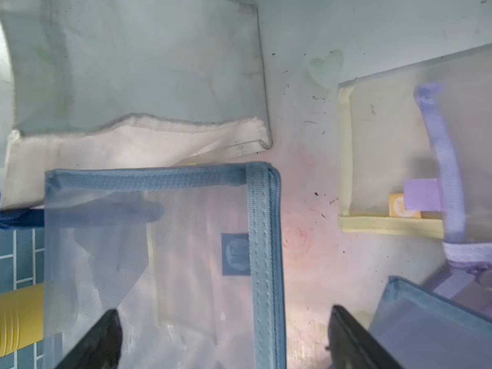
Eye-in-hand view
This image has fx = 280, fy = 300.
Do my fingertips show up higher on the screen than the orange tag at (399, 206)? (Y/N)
N
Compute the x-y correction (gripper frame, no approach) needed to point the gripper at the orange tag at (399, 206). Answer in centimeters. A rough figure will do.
14 cm right, 4 cm down
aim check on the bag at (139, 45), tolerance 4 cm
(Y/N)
N
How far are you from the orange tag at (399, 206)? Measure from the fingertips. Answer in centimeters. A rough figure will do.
19 cm
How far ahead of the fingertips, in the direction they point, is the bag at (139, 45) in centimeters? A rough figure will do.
16 cm
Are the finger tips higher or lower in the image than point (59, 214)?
lower
